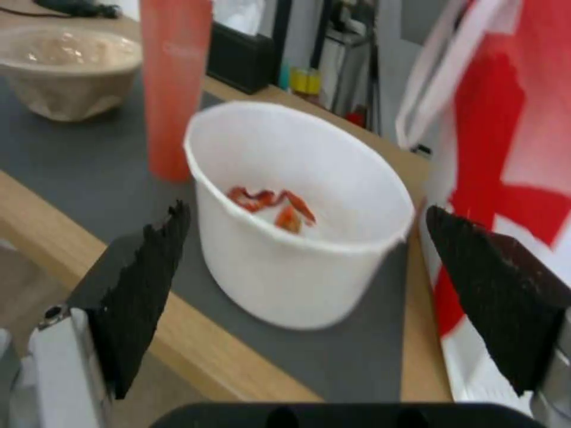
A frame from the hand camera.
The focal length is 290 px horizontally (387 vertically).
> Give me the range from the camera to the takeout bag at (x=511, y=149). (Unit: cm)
It's about 20.7 centimeters away.
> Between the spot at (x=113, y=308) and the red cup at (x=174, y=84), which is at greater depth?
The red cup at (x=174, y=84) is the farther one.
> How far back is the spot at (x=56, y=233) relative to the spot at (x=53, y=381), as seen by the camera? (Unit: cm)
It's 21.6 centimeters farther away.
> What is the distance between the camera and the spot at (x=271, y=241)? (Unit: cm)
It's about 21.3 centimeters away.
